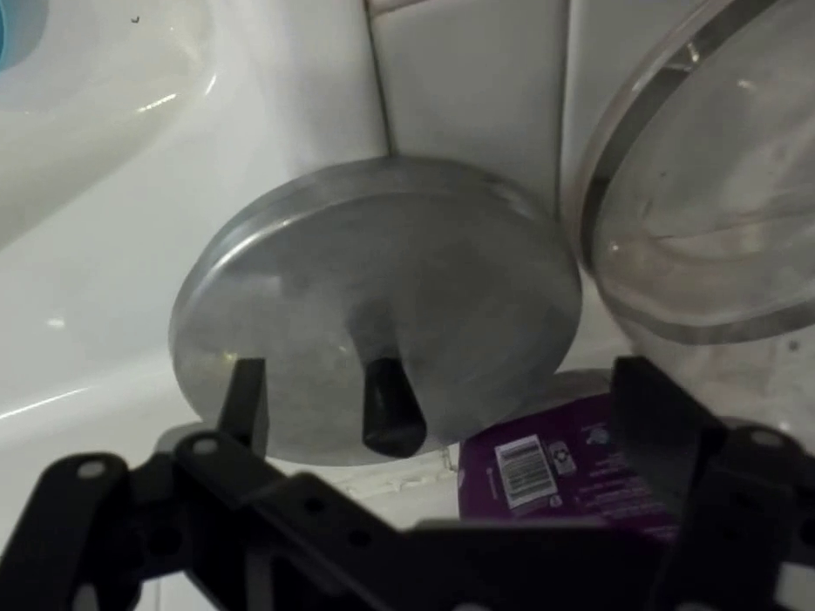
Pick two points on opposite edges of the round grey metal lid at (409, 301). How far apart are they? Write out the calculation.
Physical size ≈ 14.3 cm
Opposite edges: (173, 355), (574, 265)
Size in the image = √((574 − 173)² + (355 − 265)²) = 411 px
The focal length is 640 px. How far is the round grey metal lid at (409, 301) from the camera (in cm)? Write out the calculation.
Distance = focal length × physical size ÷ size in the image = 640 × 14.3 ÷ 411 = 22.3 cm
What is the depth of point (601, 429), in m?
0.276
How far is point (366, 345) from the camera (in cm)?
23.1
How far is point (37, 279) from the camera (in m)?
0.328
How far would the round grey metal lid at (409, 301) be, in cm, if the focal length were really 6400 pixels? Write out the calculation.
Distance = focal length × physical size ÷ size in the image = 6400 × 14.3 ÷ 411 = 222.7 cm
